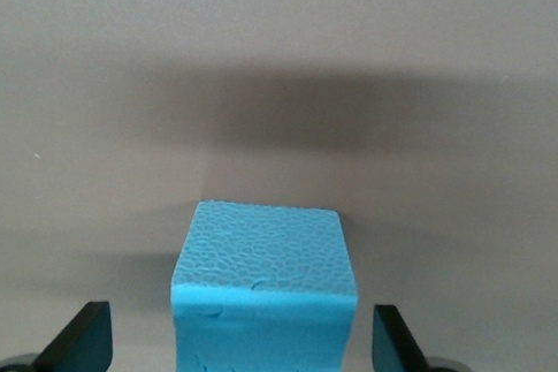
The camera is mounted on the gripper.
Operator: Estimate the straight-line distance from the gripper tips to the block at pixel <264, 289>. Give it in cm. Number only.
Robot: 3.1
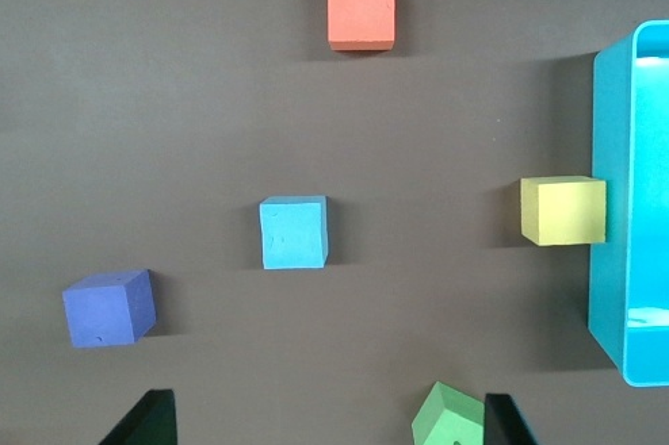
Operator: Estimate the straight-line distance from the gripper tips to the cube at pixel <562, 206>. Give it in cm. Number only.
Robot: 38.2
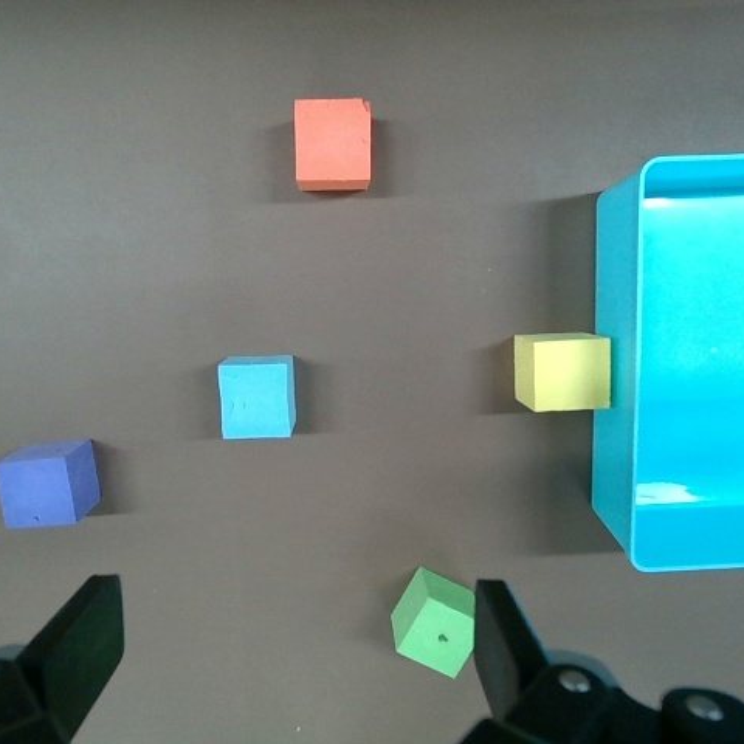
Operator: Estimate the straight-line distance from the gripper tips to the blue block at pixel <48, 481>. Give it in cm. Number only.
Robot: 42.0
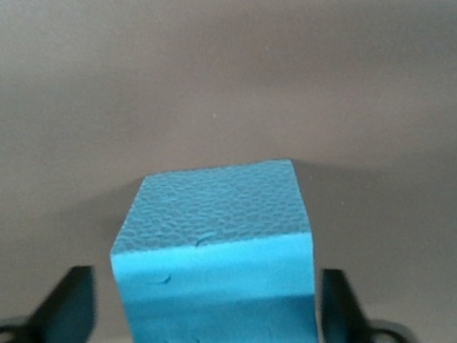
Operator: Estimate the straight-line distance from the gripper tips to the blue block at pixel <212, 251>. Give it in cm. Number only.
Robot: 4.2
